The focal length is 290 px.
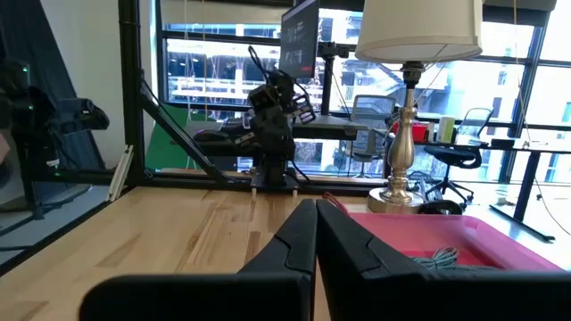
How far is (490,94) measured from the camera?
3.580 m

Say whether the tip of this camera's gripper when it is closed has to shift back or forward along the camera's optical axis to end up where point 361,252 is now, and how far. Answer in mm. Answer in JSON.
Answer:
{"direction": "back", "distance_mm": 44}

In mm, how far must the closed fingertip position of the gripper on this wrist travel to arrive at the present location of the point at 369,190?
707

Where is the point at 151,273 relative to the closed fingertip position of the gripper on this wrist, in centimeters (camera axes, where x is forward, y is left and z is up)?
(30.0, 21.0, -14.3)

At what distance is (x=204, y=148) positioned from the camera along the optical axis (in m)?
1.071

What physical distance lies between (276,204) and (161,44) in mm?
3358

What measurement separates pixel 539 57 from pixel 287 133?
4337 millimetres

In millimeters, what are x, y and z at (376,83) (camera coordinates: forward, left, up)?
(3575, -1058, 951)

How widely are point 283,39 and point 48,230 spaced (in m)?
1.181

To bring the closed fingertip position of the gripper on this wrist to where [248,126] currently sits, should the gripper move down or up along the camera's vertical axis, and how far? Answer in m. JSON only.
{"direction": "up", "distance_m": 0.091}

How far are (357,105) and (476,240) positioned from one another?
9.874 feet

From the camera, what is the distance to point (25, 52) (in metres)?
2.183

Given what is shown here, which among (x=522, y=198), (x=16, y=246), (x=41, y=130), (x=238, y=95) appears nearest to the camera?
(x=16, y=246)

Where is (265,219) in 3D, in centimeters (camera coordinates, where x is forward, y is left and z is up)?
(60.7, 5.4, -12.5)

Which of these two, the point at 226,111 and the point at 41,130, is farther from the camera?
the point at 226,111

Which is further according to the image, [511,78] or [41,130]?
[511,78]

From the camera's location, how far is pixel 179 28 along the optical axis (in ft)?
10.849

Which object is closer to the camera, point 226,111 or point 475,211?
point 475,211

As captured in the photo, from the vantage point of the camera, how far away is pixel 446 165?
11.052ft

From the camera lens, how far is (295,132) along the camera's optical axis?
45.48 inches

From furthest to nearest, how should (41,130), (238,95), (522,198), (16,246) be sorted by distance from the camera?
(238,95), (522,198), (41,130), (16,246)

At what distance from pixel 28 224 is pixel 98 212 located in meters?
2.144

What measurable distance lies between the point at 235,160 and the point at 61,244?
0.679 metres

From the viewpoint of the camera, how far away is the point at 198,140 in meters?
1.074

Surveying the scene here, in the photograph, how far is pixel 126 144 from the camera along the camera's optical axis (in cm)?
71.4

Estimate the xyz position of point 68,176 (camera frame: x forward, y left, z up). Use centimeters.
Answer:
(73.7, 57.5, -4.1)

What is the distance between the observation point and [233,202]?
2.237 feet
